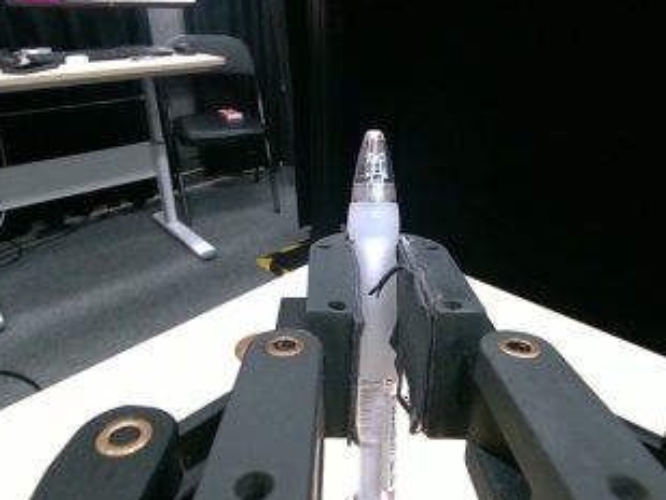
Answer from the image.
measured depth of the spot at (223, 201) = 2442 mm
range the frosted white plastic pen located at (373, 223) to the spot at (223, 201) = 2435 mm
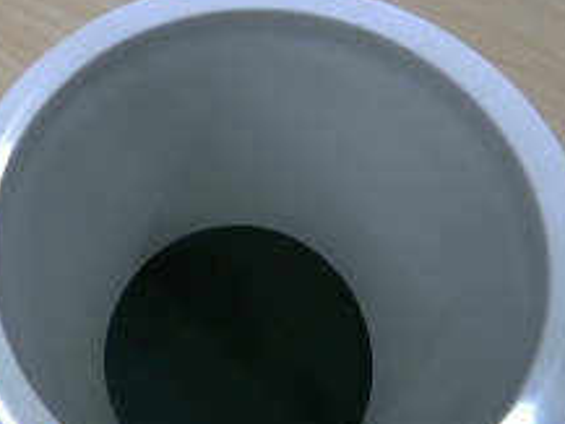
measured depth of the cup located at (274, 243) = 136 mm
range the spot at (423, 321) to the cup located at (274, 243) = 46 mm
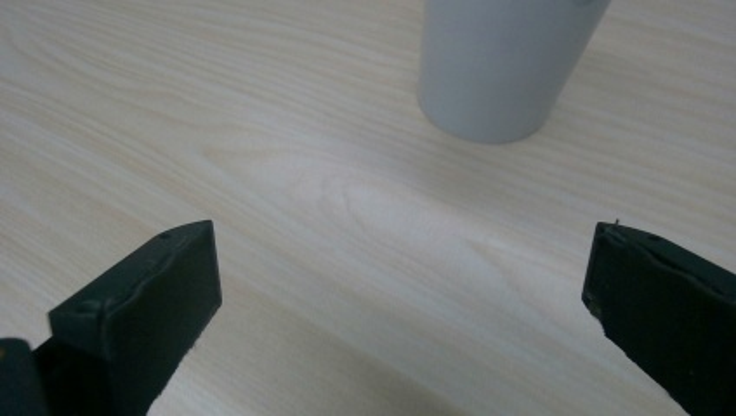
measured depth of the spot at (354, 32) = 276 mm
range the spot at (172, 203) to the cup located at (499, 65) = 181 mm
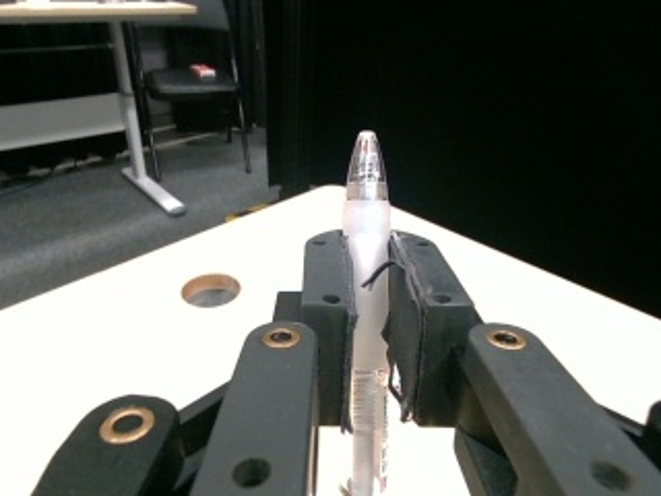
measured depth of the spot at (597, 162) = 787 mm
range the spot at (511, 137) to the spot at (269, 364) = 950 mm
